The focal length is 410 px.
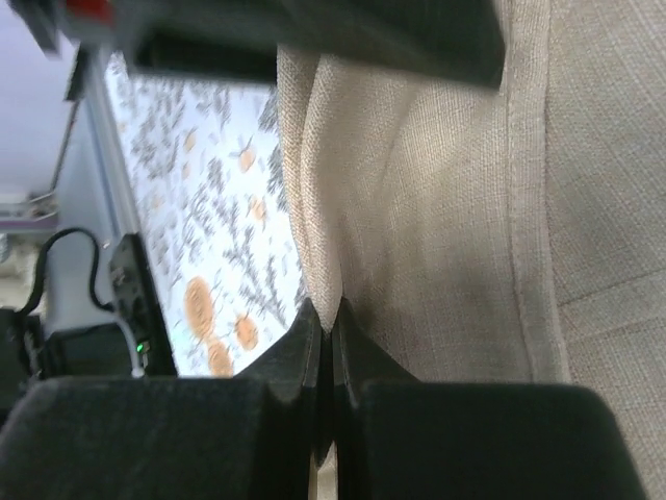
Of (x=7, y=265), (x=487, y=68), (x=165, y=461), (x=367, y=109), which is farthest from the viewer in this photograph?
(x=7, y=265)

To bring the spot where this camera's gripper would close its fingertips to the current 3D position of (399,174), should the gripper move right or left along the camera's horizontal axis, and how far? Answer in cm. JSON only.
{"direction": "right", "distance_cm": 2.3}

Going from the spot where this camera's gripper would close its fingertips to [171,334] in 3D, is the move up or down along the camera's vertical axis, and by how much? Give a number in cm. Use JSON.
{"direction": "down", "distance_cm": 4.0}

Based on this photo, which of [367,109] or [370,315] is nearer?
[367,109]

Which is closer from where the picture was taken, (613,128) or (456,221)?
(613,128)

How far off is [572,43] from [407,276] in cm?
8.0

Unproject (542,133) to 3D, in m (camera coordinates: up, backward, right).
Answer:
(0.033, -0.109, 0.056)

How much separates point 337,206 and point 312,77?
1.52 inches

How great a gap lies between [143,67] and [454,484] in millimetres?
116

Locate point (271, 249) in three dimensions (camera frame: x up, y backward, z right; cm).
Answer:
(0.3, -20.5, -3.1)

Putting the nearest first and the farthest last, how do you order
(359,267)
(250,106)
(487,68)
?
(487,68)
(359,267)
(250,106)

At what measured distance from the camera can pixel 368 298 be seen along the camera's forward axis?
14.5cm

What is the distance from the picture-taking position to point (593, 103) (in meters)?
0.102

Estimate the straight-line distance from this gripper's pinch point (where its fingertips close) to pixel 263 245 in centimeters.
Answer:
7.3

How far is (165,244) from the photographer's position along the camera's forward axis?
11.68 inches

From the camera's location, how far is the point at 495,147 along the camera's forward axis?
11.8 cm

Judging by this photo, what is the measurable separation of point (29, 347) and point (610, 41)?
33.7 centimetres

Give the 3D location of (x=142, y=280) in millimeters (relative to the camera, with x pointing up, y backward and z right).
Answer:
(-21, -324, -152)

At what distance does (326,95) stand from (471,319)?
79mm

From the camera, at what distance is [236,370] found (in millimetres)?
235

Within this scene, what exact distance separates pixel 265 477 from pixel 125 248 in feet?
1.137

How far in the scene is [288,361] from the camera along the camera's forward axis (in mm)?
87

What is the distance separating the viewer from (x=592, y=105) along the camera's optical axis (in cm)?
10.2

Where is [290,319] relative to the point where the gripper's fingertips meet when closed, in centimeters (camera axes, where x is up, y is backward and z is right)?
(-1.2, -4.7, -1.9)

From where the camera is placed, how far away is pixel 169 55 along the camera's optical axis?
0.104 m

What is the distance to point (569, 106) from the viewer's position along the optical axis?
0.347 ft

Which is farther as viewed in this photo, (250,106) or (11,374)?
(11,374)
